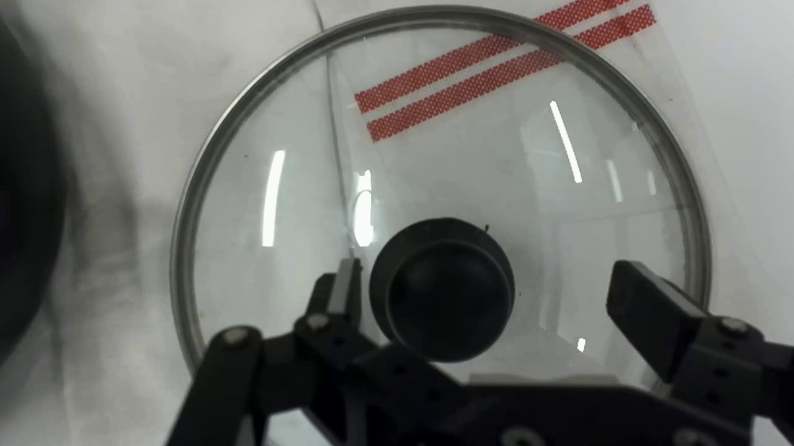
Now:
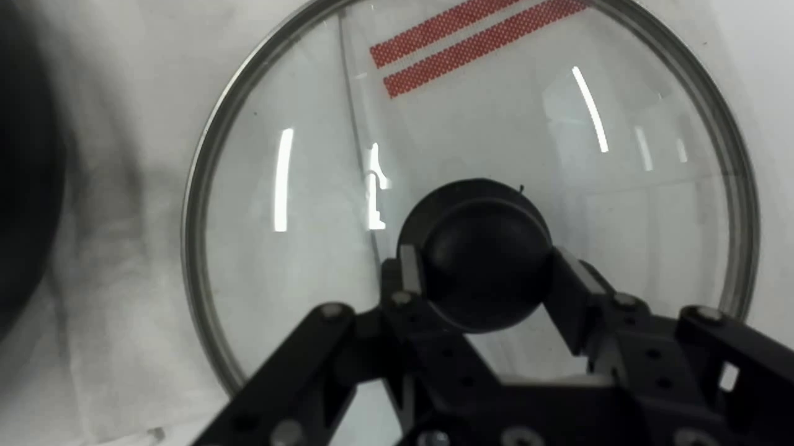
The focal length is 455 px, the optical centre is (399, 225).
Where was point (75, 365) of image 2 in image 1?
[68, 391]
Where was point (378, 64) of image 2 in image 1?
[362, 110]
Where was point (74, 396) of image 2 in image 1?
[66, 421]
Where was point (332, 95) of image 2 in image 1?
[318, 137]
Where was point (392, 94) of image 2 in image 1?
[374, 138]
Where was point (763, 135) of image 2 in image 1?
[728, 180]
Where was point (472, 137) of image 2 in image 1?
[450, 178]
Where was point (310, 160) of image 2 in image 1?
[296, 198]
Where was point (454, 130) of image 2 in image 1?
[433, 171]
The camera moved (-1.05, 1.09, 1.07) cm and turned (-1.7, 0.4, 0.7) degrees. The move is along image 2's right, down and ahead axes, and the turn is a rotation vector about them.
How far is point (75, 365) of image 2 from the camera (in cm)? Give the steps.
Same point in image 1: (68, 391)
Lens distortion: small
Without the rotation = (68, 391) rotated by (1.7, -0.4, -0.7) degrees = (69, 381)
Disparity in y = 381 - 365 = 16 px
Pixels from centre = 381 - 225 = 156 px
Depth = (focal length * move down - pixels from centre * move ahead) / disparity = (455 * 1.09 - 156 * 1.07) / 16 = (495.95 - 166.92) / 16 = 329.03 / 16 = 20.6 cm
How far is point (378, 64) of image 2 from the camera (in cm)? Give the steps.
Same point in image 1: (362, 110)
Lens distortion: small
Without the rotation = (362, 110) rotated by (1.7, -0.4, -0.7) degrees = (357, 96)
Disparity in y = 96 - 64 = 32 px
Pixels from centre = 96 - 225 = -129 px
Depth = (focal length * move down - pixels from centre * move ahead) / disparity = (455 * 1.09 - (-129) * 1.07) / 32 = (495.95 - (-138.03)) / 32 = 633.98 / 32 = 19.8 cm
